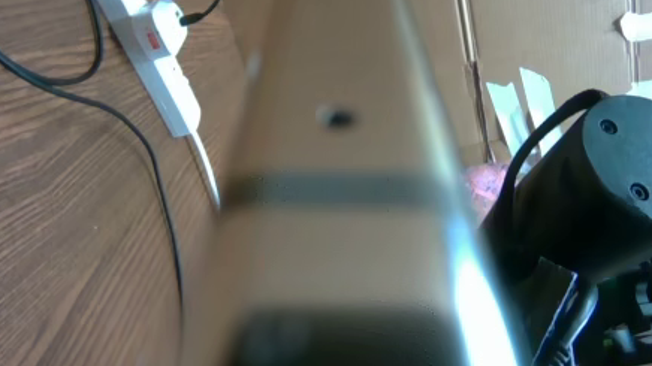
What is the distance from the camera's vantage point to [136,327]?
41.8 cm

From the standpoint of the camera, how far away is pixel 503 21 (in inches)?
35.67

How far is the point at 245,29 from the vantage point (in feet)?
3.00

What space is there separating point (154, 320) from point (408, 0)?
718mm

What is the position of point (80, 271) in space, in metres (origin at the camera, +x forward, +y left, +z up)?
(0.365, 0.181, -0.065)

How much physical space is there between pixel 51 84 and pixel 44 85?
1.2 cm

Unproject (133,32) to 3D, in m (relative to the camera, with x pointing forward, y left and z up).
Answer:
(0.484, 0.192, 0.151)

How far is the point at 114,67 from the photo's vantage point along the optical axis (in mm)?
471

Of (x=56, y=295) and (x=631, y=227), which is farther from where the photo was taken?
(x=56, y=295)

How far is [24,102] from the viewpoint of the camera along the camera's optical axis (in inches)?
13.61

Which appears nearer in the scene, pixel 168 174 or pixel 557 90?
pixel 168 174

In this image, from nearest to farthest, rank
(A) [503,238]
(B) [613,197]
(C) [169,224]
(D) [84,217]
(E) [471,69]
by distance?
(B) [613,197] → (A) [503,238] → (D) [84,217] → (C) [169,224] → (E) [471,69]

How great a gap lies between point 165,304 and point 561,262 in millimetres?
379

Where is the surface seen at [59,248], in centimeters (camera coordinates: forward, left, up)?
(34.9, 18.8, -4.6)

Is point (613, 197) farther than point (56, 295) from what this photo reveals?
No

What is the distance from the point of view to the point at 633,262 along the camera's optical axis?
18.7 cm

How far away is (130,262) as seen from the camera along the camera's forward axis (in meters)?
0.43

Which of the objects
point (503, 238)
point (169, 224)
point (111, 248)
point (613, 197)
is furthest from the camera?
point (169, 224)

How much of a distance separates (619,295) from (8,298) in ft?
1.13

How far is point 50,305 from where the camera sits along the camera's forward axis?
1.078 ft

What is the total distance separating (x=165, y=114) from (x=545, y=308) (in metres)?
0.46

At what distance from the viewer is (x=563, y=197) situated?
0.599 ft

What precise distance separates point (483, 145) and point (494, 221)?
82.6 centimetres
